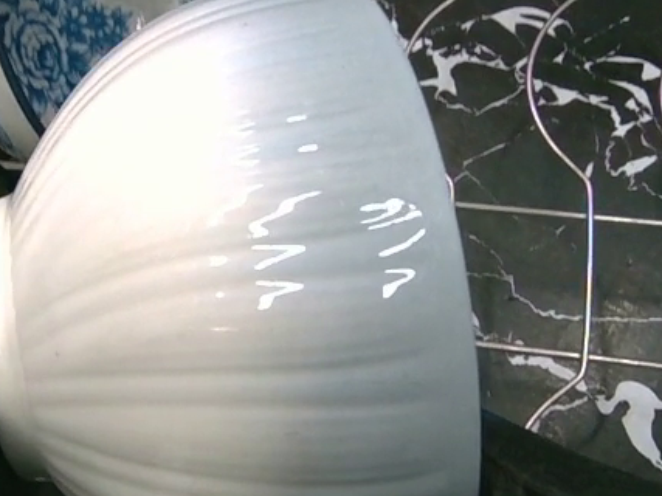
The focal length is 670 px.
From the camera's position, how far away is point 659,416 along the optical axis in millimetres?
238

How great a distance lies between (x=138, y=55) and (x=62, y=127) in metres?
0.01

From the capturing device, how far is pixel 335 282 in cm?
7.4

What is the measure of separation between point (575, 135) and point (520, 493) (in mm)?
210

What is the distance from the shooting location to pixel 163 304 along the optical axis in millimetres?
76

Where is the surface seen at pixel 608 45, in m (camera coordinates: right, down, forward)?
(0.103, -0.076, 0.276)

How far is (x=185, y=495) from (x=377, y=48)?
0.06m

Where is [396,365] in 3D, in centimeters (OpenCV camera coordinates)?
(0.7, 1.3, 7.4)

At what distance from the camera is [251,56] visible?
8.3cm

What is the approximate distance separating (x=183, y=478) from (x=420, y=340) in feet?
0.11

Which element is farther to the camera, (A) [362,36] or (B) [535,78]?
(B) [535,78]

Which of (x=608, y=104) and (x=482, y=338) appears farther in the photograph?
(x=608, y=104)

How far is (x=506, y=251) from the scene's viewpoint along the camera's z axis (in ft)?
0.83

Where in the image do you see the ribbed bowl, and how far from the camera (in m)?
[242,285], 0.074 m

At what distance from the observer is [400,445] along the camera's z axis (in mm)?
76

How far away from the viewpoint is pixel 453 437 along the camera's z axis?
0.253 ft

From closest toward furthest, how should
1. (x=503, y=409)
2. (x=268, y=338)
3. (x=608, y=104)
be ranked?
1. (x=268, y=338)
2. (x=503, y=409)
3. (x=608, y=104)

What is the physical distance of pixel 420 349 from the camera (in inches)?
2.94
